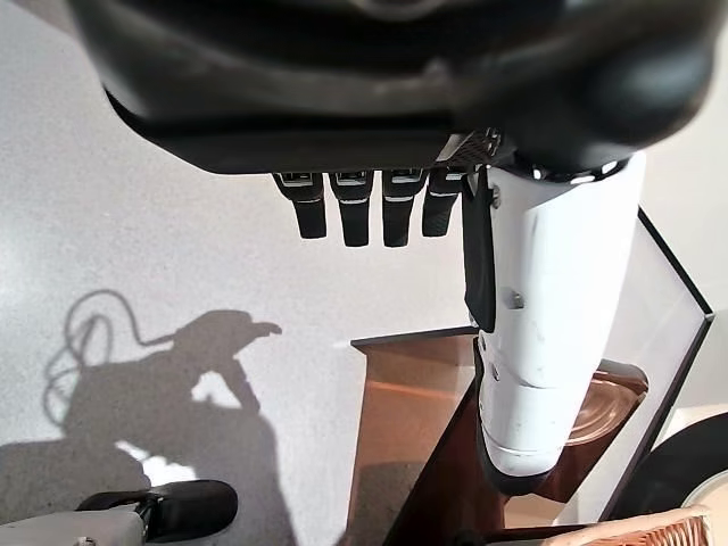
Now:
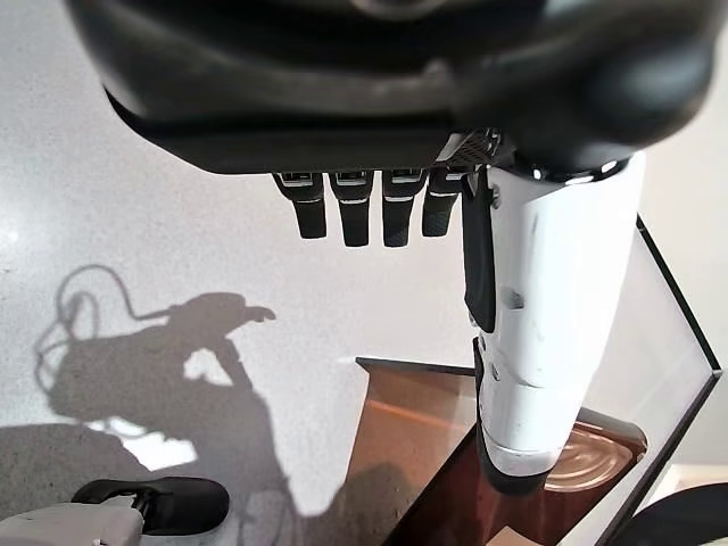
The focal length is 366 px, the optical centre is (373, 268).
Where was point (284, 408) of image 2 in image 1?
[284, 400]
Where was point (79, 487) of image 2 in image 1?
[78, 503]
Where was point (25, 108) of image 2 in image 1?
out of view
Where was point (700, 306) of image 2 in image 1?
[686, 253]
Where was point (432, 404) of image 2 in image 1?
[433, 377]
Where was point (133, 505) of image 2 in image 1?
[135, 511]
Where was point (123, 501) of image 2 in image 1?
[123, 508]
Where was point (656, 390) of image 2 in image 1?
[653, 339]
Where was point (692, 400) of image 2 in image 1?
[688, 345]
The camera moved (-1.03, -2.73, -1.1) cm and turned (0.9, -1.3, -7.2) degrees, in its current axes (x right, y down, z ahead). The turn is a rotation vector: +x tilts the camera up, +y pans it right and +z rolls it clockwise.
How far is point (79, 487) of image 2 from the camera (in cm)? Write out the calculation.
In image 1: (78, 503)
Lens distortion: small
Without the rotation = (78, 503) rotated by (-0.9, 1.3, 7.2) degrees = (62, 469)
Shift in y = 469 - 487 = -18 px
Pixels from centre = 469 - 268 = 201 px
Depth = (focal length * move down - pixels from centre * move ahead) / shift = (366 * (-2.73) - 201 * (-1.1)) / (-18) = (-999.18 - (-221.1)) / (-18) = -778.08 / (-18) = 43.2 cm
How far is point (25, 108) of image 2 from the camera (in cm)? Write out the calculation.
In image 1: out of view, so can't triangulate
Depth: about 54.1 cm
